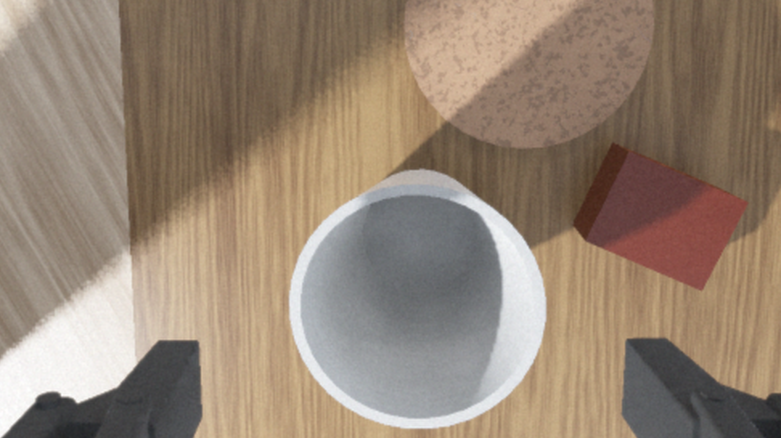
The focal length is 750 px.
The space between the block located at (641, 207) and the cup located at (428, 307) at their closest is 3.0 centimeters.
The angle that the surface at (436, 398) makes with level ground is 82°.
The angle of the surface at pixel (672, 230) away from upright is 90°.
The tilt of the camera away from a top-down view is 14°.
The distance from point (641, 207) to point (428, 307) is 8.2 centimeters.
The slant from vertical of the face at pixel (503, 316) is 7°.
